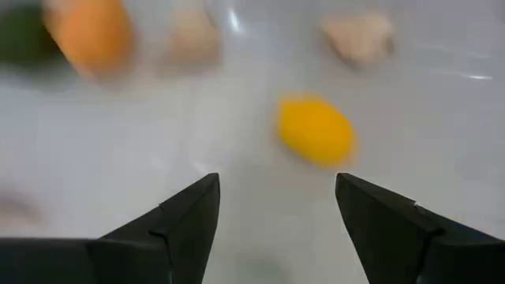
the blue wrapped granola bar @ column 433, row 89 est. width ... Can't see any blue wrapped granola bar.
